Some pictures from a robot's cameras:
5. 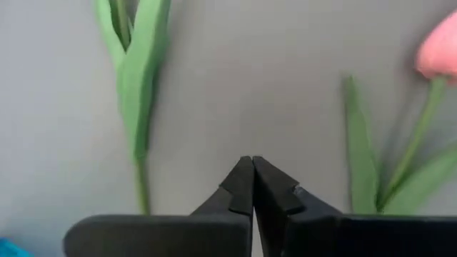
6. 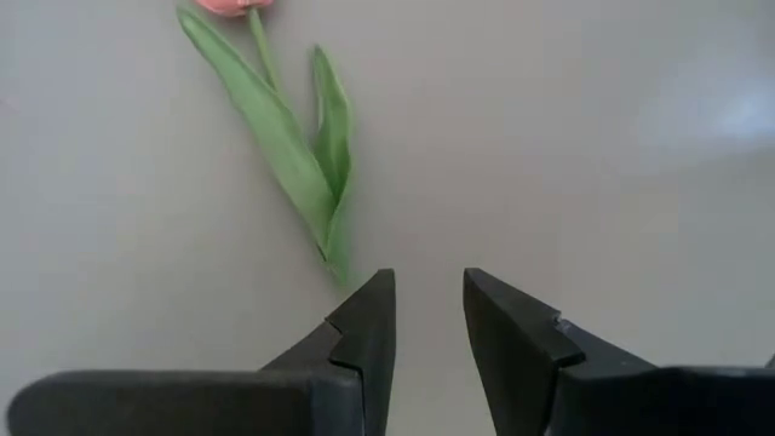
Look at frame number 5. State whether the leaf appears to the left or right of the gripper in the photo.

Right

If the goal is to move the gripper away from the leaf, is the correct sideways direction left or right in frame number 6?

Right

